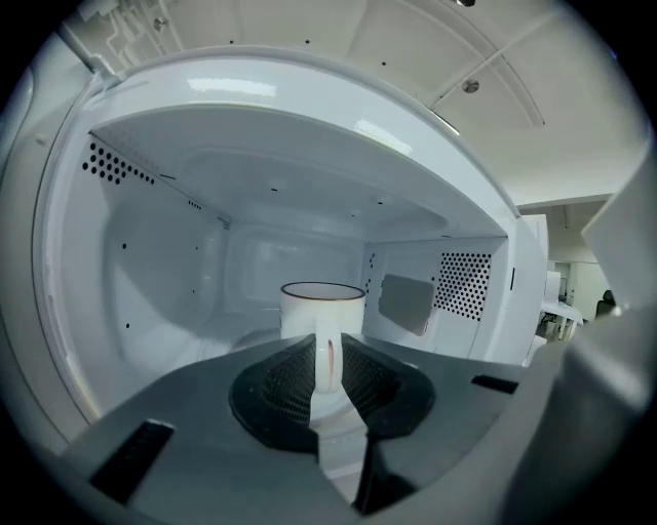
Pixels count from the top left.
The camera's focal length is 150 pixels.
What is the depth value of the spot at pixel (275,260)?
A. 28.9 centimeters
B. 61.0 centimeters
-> A
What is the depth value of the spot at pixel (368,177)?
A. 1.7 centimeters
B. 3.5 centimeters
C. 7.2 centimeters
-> C
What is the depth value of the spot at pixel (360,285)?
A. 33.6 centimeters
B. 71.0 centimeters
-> A
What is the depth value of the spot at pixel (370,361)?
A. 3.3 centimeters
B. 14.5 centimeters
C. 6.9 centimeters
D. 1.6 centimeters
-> C
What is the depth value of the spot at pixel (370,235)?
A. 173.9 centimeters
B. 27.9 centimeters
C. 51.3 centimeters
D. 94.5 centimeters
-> B
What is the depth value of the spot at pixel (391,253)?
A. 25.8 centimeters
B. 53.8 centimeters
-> A
